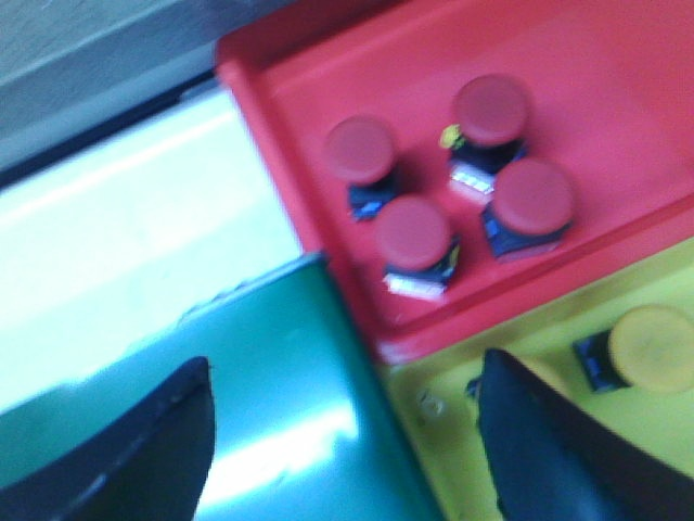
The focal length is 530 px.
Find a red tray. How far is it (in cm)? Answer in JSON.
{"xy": [605, 65], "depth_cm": 34.1}
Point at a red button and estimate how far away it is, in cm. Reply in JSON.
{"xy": [413, 230], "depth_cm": 25.5}
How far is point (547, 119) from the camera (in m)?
0.338
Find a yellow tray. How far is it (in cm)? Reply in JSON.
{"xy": [435, 409], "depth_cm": 30.6}
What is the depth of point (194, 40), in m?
0.331
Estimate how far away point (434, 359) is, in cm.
29.8
